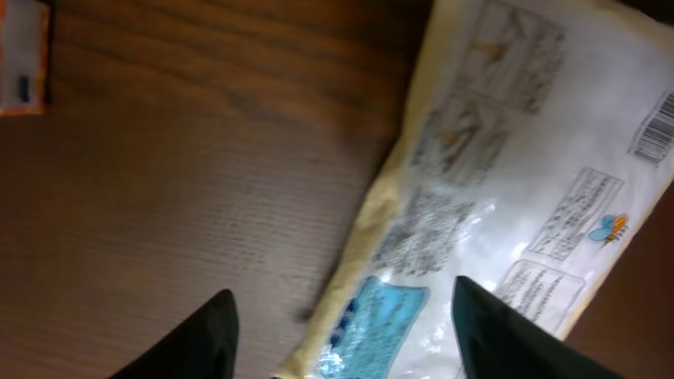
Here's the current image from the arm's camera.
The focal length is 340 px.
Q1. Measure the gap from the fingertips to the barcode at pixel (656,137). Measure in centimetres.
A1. 13.8

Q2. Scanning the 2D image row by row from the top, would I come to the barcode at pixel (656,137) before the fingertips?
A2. yes

